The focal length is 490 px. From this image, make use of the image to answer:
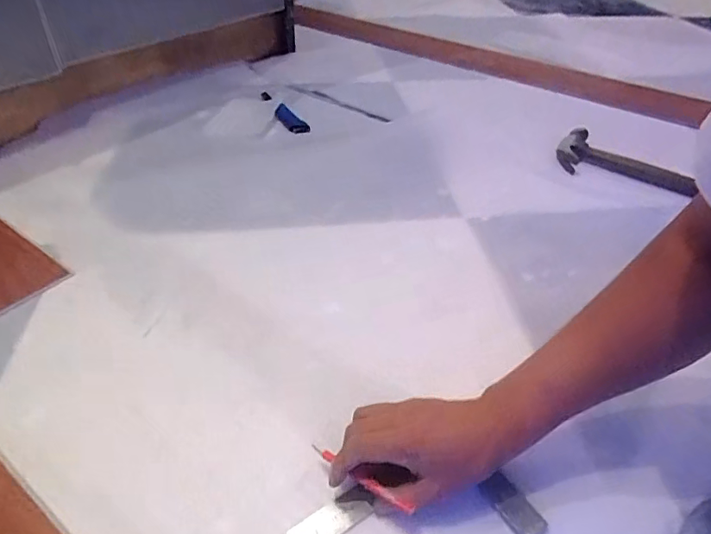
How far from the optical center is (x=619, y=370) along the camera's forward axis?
40.0 centimetres

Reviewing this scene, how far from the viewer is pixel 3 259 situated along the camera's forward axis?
655mm

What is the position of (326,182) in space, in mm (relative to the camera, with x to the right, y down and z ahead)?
(-55, -161, 940)

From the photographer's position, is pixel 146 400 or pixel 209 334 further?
pixel 209 334

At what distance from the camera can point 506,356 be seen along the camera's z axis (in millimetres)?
565

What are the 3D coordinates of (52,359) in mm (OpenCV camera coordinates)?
(-337, 103, 544)

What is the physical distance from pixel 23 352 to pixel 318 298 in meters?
0.34

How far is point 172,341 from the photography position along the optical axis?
559 millimetres

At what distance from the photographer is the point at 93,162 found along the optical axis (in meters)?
0.89

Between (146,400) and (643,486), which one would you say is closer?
(643,486)

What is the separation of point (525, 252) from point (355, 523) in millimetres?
445

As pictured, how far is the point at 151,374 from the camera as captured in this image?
0.53 metres

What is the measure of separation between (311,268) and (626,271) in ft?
1.22

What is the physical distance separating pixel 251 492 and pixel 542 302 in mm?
415

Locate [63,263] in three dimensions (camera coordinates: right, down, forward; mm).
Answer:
(-393, -4, 658)

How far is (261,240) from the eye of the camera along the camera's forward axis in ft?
2.27

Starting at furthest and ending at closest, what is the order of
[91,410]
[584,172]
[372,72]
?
[372,72], [584,172], [91,410]

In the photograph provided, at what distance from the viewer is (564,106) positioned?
1.08 m

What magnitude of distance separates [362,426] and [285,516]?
0.10 metres

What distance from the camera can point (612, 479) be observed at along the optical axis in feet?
1.50

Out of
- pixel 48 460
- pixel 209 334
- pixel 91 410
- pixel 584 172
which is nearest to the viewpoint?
pixel 48 460

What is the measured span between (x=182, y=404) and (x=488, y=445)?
301mm

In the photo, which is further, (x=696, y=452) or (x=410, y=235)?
(x=410, y=235)
